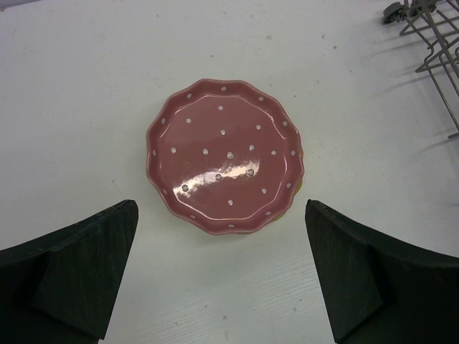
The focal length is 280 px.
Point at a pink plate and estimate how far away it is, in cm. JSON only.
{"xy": [224, 154], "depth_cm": 34.6}
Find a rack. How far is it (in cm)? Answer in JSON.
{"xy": [430, 36], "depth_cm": 46.2}
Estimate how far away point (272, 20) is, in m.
0.448
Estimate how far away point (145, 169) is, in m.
0.385
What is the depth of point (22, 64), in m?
0.403
